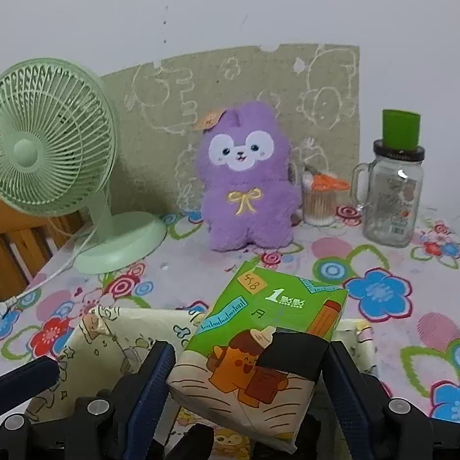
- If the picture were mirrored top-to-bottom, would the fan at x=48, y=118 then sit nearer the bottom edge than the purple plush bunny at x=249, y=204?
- yes
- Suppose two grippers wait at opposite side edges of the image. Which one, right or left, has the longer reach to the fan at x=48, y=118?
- right
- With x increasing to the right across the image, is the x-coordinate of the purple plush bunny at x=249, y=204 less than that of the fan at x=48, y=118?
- no
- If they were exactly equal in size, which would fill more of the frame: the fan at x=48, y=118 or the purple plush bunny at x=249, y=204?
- the fan
